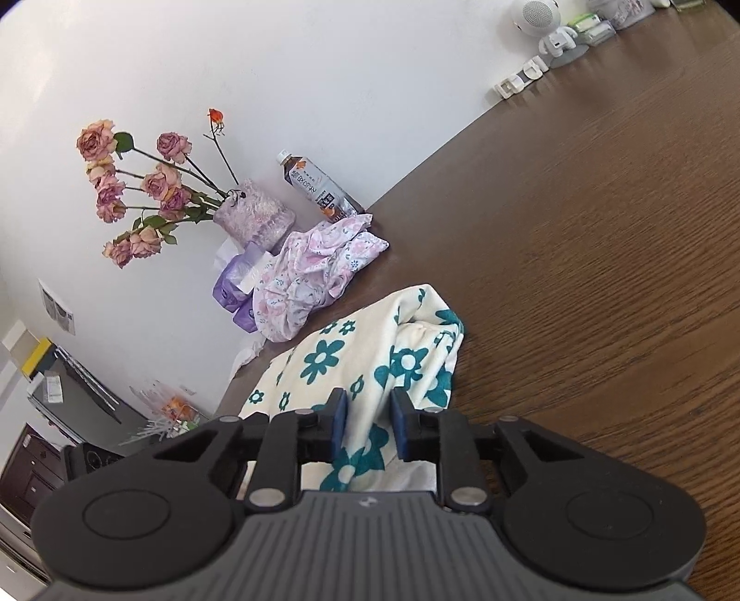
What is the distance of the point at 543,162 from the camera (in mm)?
255

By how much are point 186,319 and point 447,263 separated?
119.7 centimetres

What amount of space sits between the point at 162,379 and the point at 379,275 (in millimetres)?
1778

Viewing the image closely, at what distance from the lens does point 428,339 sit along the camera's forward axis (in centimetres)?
16.3

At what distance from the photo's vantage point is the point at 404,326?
0.169 metres

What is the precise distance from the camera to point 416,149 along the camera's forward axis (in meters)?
0.609

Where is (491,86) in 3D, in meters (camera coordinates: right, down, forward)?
(0.217, -0.402, 0.492)

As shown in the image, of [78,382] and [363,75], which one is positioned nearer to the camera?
[363,75]

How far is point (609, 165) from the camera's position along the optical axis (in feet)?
0.592

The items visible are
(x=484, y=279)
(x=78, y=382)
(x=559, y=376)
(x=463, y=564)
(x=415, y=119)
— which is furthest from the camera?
(x=78, y=382)

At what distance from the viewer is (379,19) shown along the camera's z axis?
0.446 m

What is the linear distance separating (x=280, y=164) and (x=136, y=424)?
2682mm

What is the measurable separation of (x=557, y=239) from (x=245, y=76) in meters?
0.685

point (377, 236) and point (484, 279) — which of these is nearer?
point (484, 279)

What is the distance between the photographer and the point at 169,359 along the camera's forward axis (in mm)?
1476

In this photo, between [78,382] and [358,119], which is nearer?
[358,119]

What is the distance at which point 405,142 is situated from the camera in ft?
1.989

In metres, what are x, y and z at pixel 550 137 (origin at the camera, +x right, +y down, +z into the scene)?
(0.177, -0.171, 0.272)

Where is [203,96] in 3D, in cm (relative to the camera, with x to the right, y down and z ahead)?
(-37.2, -48.2, 59.5)

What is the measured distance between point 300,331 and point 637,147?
45.2 cm

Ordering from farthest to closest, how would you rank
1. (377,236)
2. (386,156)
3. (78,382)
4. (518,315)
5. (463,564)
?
1. (78,382)
2. (386,156)
3. (377,236)
4. (518,315)
5. (463,564)

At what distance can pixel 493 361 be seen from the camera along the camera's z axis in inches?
6.74

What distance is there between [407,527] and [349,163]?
70.1 centimetres
